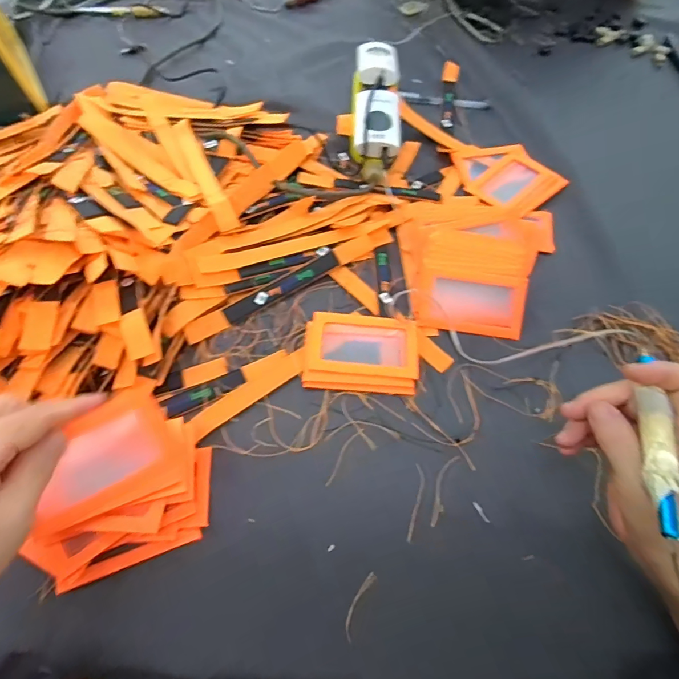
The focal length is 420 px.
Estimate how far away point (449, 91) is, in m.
0.602
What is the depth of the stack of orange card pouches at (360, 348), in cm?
41.2
